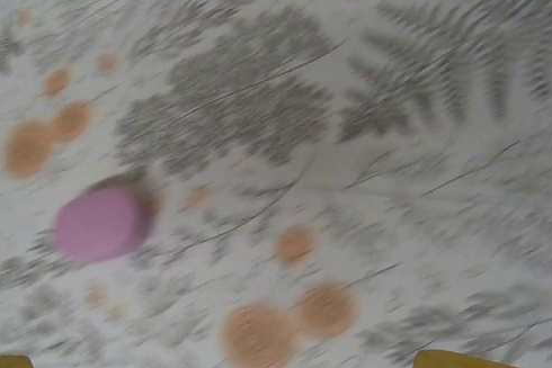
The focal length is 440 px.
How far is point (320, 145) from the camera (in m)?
0.25
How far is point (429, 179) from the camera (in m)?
0.23
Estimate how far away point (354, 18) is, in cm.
26.5
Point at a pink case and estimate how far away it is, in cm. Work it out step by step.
Pixel: (99, 223)
Endpoints: (58, 248), (153, 198)
Size in pixels = √((153 − 58)² + (248 − 198)²) = 107 px
Real size ≈ 6.6 cm
Distance = focal length × real size ÷ size in pixels = 440 × 6.6 ÷ 107 = 27.1 cm
